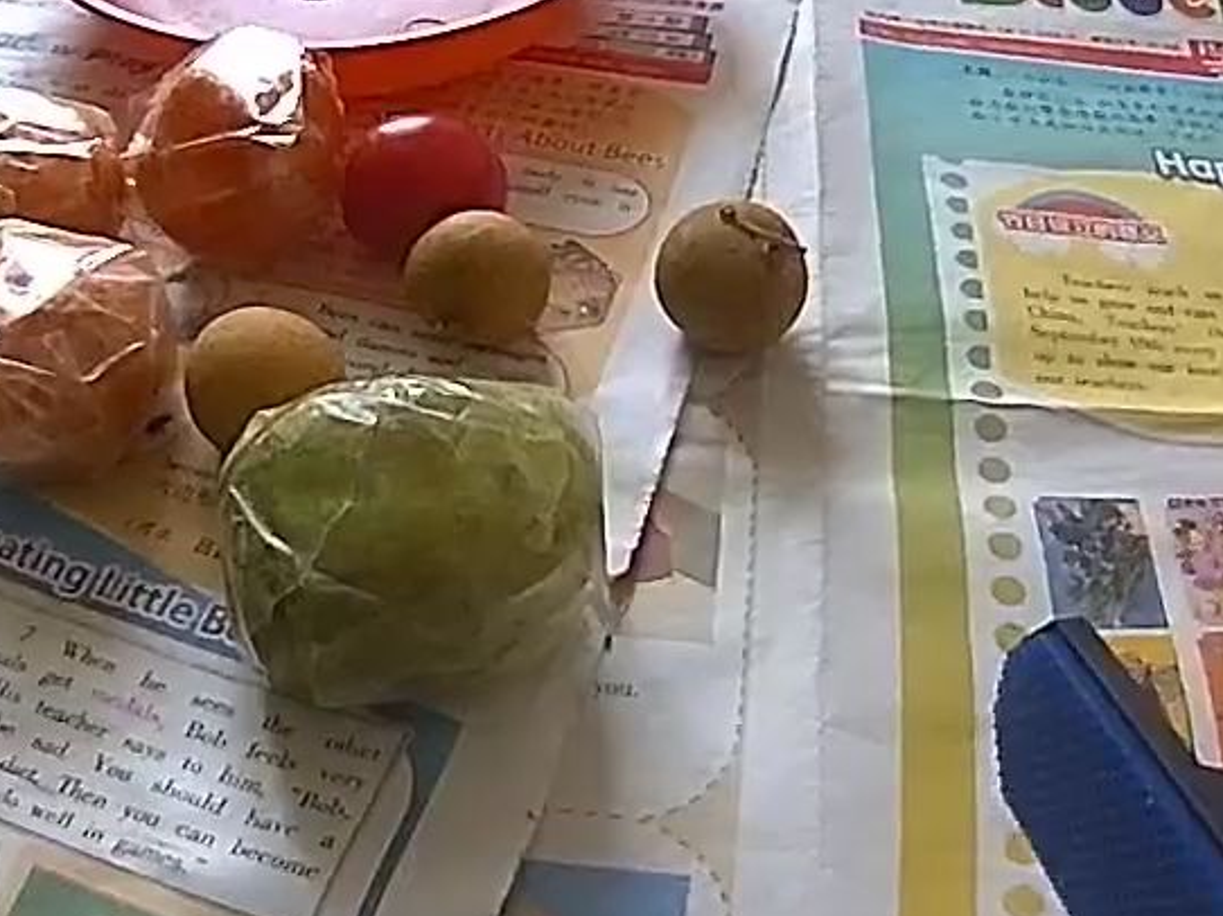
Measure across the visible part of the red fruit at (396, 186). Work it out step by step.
True size ≈ 2.9 cm
Endpoints: (343, 211), (491, 142)
Size in pixels = √((491 − 343)² + (211 − 142)²) = 163 px
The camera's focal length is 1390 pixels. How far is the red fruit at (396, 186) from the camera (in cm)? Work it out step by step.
Depth = focal length × true size ÷ size in pixels = 1390 × 2.9 ÷ 163 = 24.7 cm
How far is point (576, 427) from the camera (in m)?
0.190
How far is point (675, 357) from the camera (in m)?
0.238
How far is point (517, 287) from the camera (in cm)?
23.3
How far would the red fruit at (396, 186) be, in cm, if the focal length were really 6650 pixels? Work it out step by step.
Depth = focal length × true size ÷ size in pixels = 6650 × 2.9 ÷ 163 = 118.3 cm
